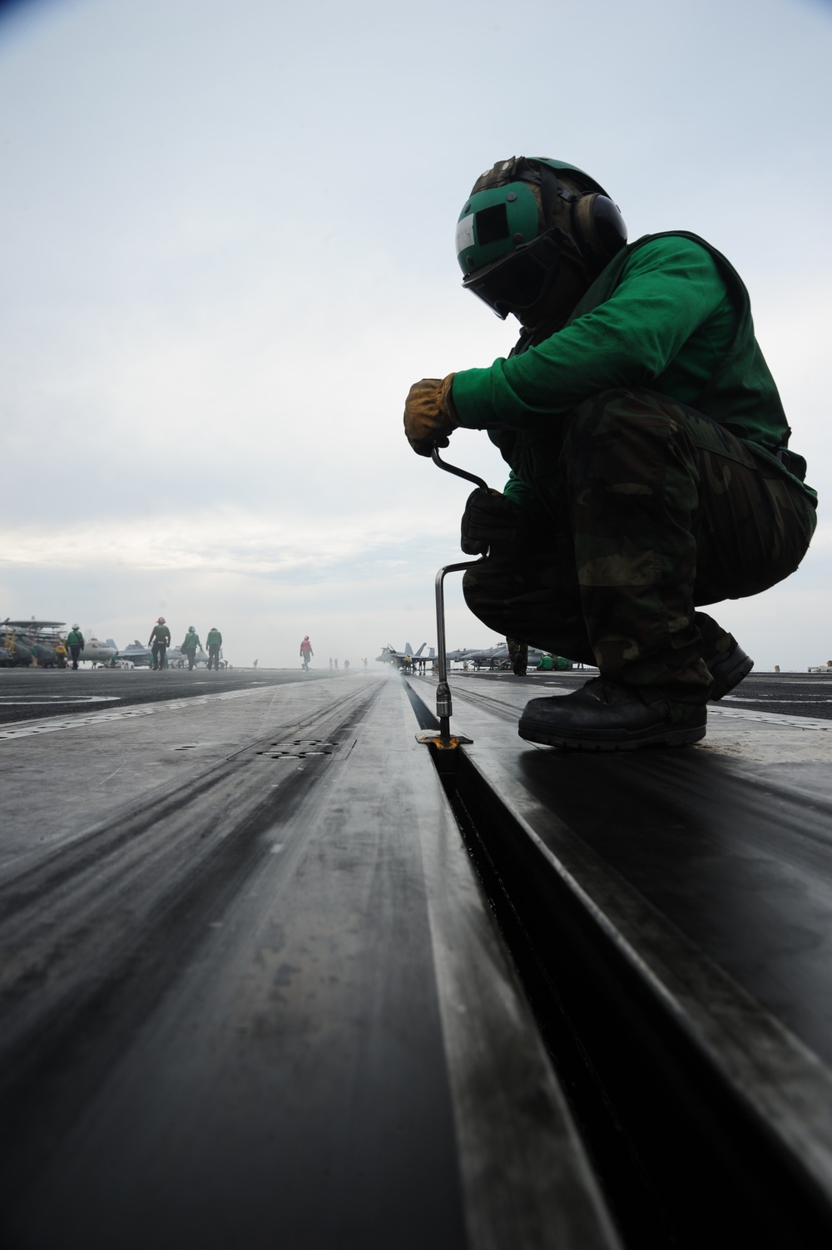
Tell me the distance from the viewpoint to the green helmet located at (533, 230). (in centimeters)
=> 132.3
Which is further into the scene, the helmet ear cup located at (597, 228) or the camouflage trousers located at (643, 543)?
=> helmet ear cup
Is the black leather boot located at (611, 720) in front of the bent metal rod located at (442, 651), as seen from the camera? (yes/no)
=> Yes
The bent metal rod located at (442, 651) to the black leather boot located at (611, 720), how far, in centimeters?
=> 30.8
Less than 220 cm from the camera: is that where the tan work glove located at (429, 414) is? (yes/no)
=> Yes
